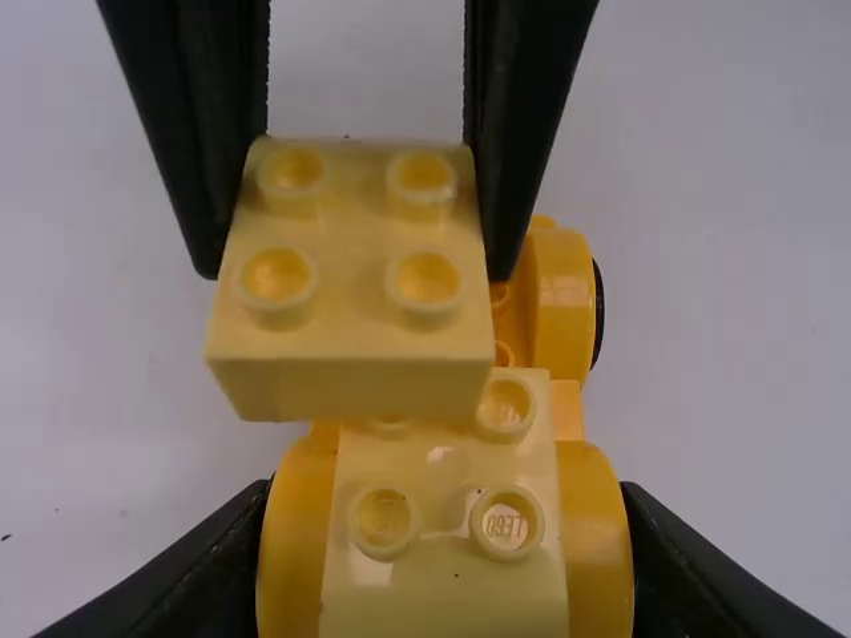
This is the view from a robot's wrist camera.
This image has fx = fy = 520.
side shift to align with the loose pale yellow block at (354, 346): left: 1.0 centimeters
the dark wheel lateral side relative to the gripper: right
tool tip to the dark wheel along axis: 2.3 centimeters
hand-cam up/down offset from the gripper axis to the dark wheel: up: 2.8 centimeters
Up or down in image to aim the jaws at the loose pale yellow block: up
